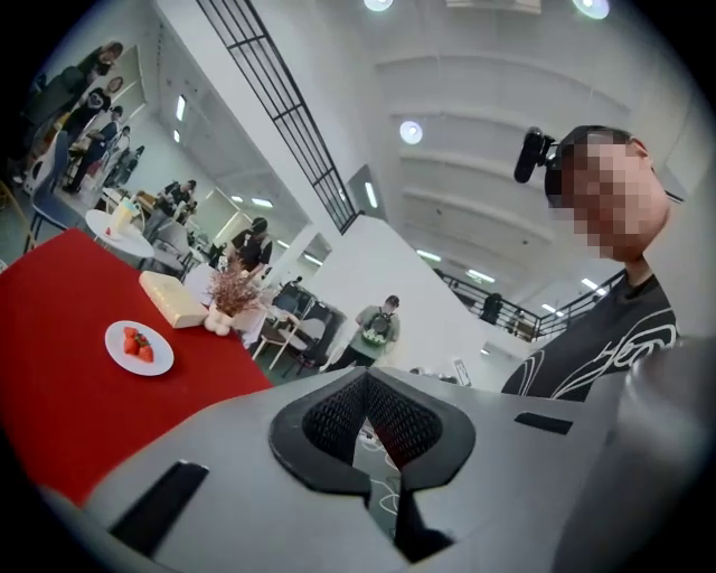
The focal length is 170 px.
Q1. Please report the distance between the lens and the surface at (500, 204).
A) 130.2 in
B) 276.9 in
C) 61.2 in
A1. A) 130.2 in

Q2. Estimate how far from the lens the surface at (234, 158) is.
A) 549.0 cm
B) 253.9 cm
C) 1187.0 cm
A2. B) 253.9 cm

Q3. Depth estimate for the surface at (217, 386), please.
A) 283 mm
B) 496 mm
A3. A) 283 mm

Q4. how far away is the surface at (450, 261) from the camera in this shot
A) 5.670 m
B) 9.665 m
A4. A) 5.670 m

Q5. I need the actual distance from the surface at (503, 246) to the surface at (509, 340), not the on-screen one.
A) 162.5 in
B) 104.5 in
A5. B) 104.5 in

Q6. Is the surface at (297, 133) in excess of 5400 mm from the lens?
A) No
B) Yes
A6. A) No

